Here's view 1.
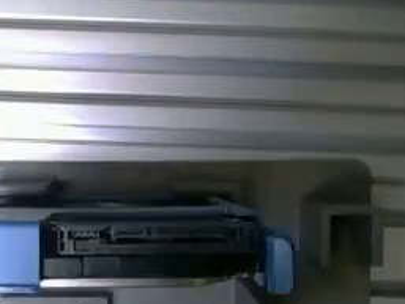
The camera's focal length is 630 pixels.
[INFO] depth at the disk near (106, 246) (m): 0.187
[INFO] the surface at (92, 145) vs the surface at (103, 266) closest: surface at (103, 266)
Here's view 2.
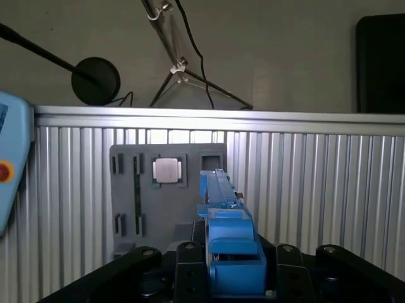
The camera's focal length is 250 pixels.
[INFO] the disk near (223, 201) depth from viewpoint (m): 0.145
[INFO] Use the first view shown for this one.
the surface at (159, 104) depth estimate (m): 0.341
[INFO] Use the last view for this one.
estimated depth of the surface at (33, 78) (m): 1.272
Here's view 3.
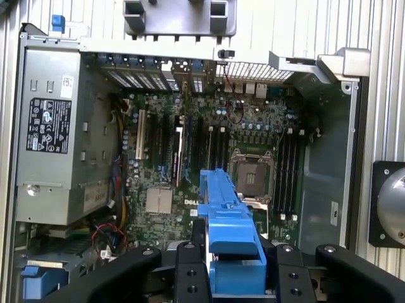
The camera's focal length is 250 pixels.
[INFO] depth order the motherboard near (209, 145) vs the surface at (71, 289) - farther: motherboard near (209, 145)
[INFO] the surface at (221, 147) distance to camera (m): 0.438
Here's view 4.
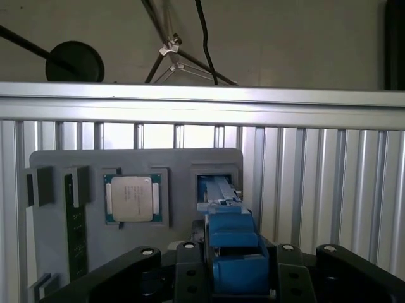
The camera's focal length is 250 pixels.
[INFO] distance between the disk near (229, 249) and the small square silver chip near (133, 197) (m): 0.139
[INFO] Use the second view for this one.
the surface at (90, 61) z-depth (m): 1.228
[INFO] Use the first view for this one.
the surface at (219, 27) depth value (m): 0.345
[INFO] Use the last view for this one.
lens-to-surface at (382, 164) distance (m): 0.248
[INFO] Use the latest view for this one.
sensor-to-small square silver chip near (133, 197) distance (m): 0.227
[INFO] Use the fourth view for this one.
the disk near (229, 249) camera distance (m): 0.110
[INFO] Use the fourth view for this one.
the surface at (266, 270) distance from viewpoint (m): 0.102
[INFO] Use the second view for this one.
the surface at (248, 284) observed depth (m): 0.099
